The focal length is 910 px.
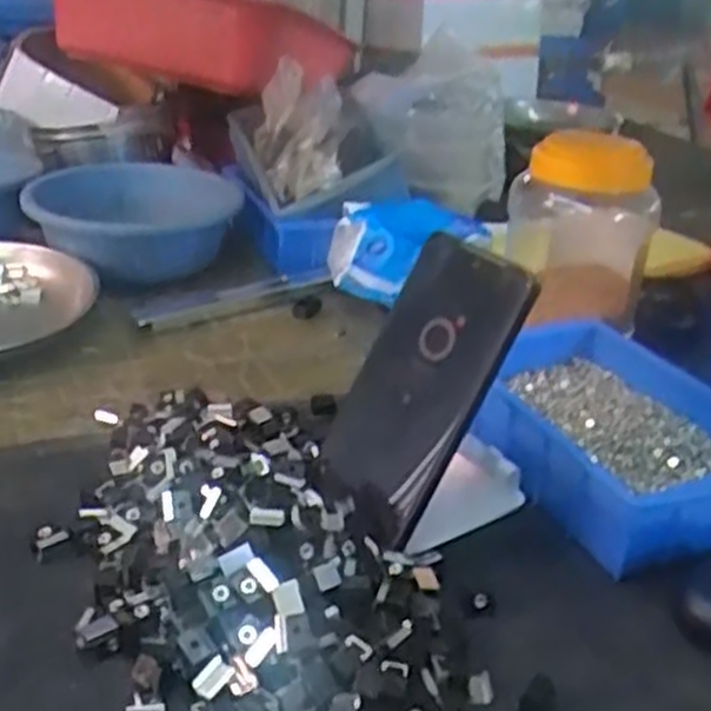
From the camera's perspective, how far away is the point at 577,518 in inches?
20.60

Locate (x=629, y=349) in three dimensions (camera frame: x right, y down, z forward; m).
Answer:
(0.199, -0.005, 0.663)

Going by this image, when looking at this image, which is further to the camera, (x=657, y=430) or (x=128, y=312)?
(x=128, y=312)

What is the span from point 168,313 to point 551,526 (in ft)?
1.263

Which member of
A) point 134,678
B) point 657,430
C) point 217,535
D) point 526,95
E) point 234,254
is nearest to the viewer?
point 134,678

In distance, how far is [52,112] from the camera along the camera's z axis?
1048 mm

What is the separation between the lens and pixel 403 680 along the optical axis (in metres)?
0.400

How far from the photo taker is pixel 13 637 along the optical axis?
42.9 centimetres

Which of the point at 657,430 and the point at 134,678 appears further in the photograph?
the point at 657,430

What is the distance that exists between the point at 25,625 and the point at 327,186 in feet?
1.693

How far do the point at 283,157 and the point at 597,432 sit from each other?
0.417 m

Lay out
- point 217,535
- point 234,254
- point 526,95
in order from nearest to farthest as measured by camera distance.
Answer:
point 217,535, point 234,254, point 526,95

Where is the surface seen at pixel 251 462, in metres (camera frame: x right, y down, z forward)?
(-0.058, 0.059, 0.503)

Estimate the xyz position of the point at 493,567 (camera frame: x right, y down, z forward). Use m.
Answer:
(0.076, 0.116, 0.500)

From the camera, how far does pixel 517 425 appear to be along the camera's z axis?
56.3 cm

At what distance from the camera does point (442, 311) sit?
0.491 metres

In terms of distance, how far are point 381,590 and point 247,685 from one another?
0.086 meters

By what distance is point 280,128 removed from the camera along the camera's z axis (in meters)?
0.855

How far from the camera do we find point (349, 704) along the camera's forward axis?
39.2 cm

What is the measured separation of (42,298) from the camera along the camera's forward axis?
0.794 metres

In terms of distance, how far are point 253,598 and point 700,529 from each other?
0.846 ft

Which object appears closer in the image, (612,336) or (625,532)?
(625,532)

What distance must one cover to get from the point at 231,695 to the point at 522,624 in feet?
0.515
